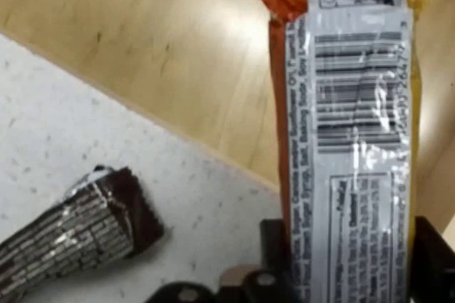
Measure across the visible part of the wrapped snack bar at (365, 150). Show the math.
Real size ≈ 3.7 cm
Opposite edges: (278, 157), (415, 146)
Size in the image = sqrt((415 - 278)^2 + (157 - 146)^2) = 137 px
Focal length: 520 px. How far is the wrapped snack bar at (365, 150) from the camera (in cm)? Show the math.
Distance = focal length * real size / size in the image = 520 * 3.7 / 137 = 14.0 cm
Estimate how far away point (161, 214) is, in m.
0.20
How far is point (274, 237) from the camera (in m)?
0.15
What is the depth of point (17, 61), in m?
0.20
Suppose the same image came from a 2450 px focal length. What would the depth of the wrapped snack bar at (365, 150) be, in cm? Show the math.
Distance = focal length * real size / size in the image = 2450 * 3.7 / 137 = 66.2 cm
